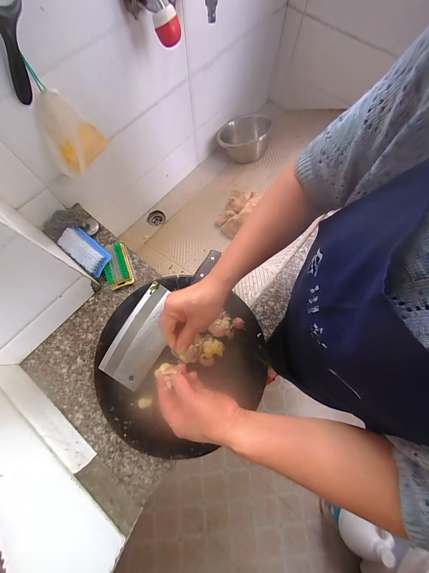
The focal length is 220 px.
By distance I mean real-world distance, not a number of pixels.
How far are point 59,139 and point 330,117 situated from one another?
0.776m

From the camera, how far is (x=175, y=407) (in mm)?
311

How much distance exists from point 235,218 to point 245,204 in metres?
0.083

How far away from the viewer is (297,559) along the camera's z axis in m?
0.913

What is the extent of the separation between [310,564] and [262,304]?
119.5 cm

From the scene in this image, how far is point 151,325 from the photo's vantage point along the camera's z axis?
43.8 cm

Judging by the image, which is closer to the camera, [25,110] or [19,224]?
[25,110]

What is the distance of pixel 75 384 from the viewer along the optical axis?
1.424 feet

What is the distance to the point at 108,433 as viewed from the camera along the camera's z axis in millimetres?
417

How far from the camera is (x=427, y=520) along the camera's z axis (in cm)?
19.1

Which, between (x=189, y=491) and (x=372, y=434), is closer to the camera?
(x=372, y=434)

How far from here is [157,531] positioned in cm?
94.2

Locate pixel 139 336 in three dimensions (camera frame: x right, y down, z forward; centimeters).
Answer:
(-14.4, 9.6, 43.3)

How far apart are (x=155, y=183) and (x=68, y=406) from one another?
2.057 ft

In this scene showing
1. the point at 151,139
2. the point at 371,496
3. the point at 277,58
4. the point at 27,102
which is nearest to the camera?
the point at 371,496

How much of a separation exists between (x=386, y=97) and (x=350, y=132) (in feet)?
0.123

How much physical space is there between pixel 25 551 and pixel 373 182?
51.4 centimetres

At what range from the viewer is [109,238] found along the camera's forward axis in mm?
529

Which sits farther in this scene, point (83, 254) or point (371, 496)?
point (83, 254)

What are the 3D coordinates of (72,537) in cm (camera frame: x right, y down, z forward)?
(-17.4, 30.8, 27.6)

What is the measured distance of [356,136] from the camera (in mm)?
225

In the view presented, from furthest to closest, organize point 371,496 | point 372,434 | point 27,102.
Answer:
point 27,102 > point 372,434 > point 371,496

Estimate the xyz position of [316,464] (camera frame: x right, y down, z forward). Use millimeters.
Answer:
(116, 201, 254)
